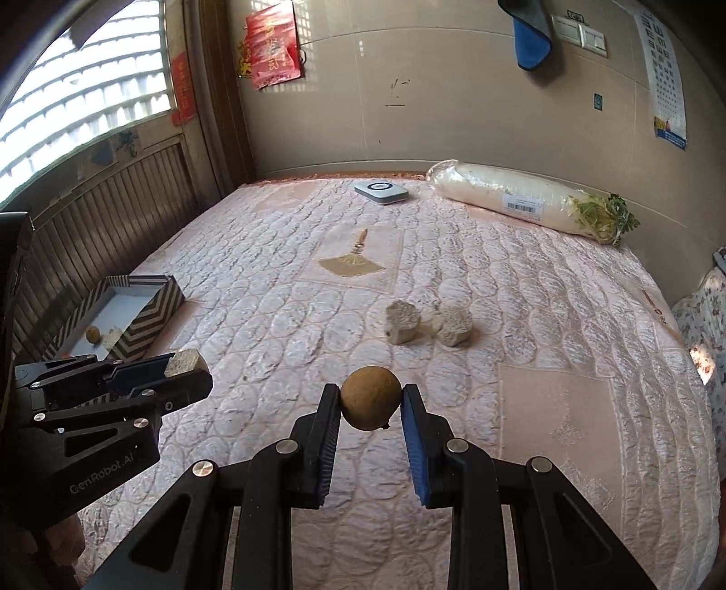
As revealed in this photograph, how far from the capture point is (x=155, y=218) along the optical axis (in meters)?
0.509

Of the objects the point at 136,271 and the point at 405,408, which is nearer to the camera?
the point at 405,408

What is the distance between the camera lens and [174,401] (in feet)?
0.383

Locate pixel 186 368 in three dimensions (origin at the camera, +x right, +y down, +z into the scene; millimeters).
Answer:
(-107, 27, 143)

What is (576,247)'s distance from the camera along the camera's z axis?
293mm

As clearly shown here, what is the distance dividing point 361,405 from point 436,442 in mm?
38

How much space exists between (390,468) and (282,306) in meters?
0.178

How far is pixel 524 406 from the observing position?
0.161 m

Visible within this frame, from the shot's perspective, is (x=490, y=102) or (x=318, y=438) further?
(x=490, y=102)

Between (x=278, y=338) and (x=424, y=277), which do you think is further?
(x=424, y=277)

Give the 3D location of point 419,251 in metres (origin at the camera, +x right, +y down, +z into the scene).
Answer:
(0.062, -0.080, 0.304)

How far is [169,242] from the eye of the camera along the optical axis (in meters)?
0.439

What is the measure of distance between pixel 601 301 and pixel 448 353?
0.635 ft

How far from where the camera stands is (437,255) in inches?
11.63

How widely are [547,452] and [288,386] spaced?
7.19 inches

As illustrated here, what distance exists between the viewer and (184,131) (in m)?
0.496

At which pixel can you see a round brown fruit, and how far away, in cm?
(371,404), 10.8 cm

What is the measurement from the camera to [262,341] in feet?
0.753
